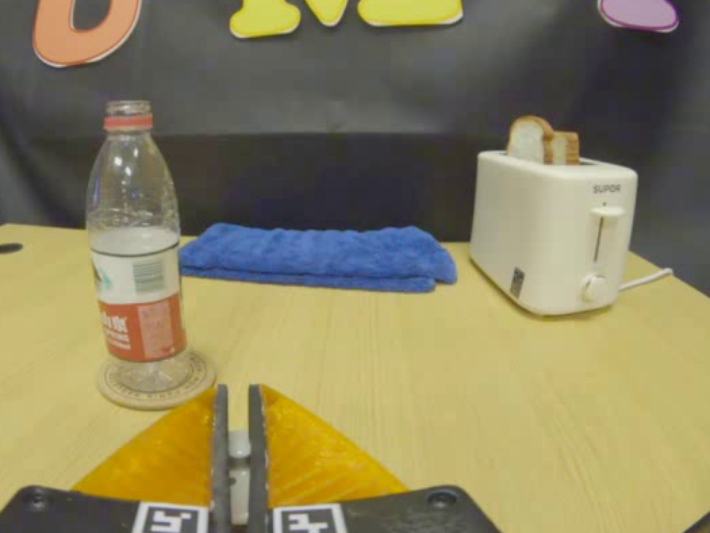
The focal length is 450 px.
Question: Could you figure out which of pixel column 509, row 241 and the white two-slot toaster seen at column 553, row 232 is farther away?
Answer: pixel column 509, row 241

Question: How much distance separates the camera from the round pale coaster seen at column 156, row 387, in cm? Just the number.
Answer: 29

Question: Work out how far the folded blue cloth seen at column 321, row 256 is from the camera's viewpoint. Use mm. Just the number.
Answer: 588

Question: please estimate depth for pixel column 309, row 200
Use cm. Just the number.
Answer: 71

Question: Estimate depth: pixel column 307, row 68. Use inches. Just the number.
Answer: 24

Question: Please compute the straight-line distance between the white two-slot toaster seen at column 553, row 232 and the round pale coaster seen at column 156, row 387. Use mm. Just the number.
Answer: 389

